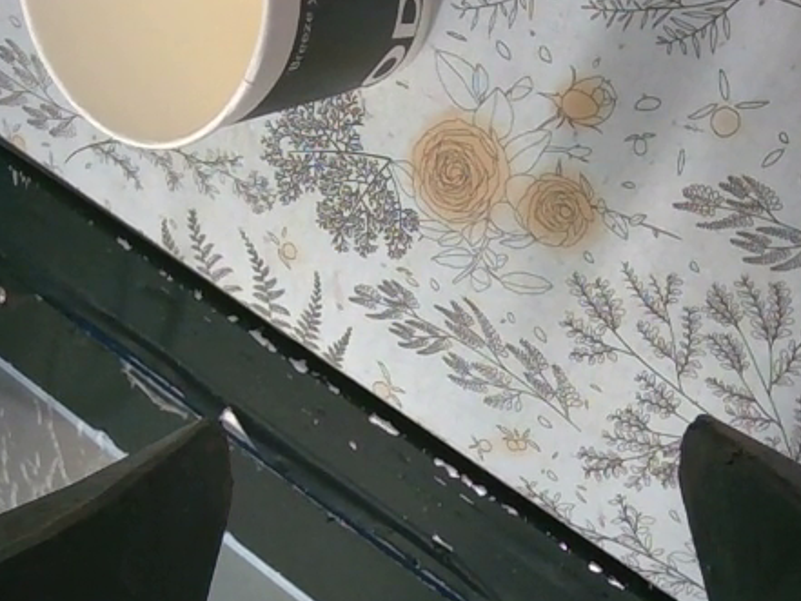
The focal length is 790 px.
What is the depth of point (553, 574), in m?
0.334
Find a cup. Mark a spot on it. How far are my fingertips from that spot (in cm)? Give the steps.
Where the fingertips would meet: at (453, 429), depth ≈ 14.9 cm
Cup: at (222, 0), depth ≈ 19.8 cm
Forward = object depth - fingertip depth = 19.8 - 14.9 = 4.9 cm
Right of the fingertips ≈ -5.9 cm
Down from the fingertips ≈ -10.2 cm
Total distance = √(forward² + right² + down²) = √(4.9² + (-5.9)² + (-10.2)²) = 12.8 cm
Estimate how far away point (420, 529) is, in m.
0.361
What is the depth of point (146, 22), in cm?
21.4
